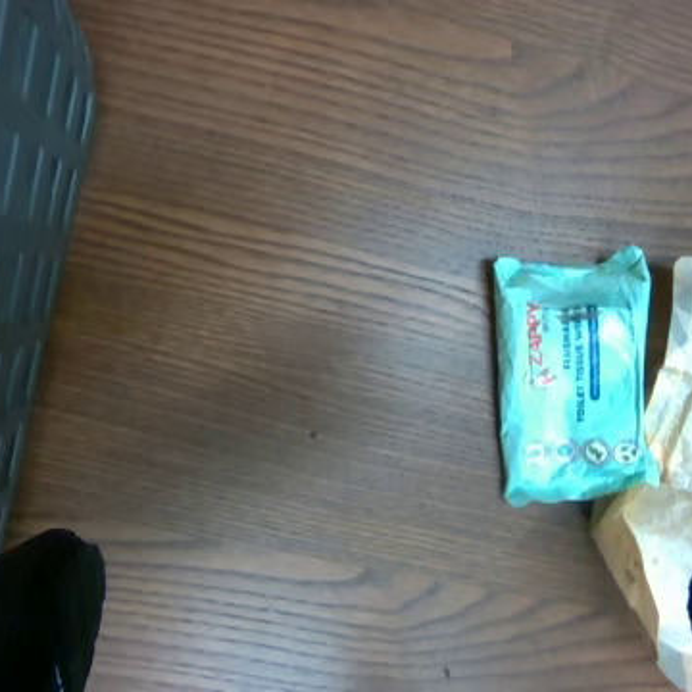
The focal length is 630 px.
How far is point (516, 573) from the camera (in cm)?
34.4
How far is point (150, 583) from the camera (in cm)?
32.2
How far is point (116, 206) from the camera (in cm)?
30.4
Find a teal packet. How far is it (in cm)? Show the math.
Position in the image: (569, 308)
Endpoints: (572, 268), (581, 499)
Apparent size = √((581 − 572)² + (499 − 268)²) = 231 px
Actual size ≈ 11.9 cm
Distance from the camera = focal length × actual size ÷ apparent size = 630 × 11.9 ÷ 231 = 32.5 cm
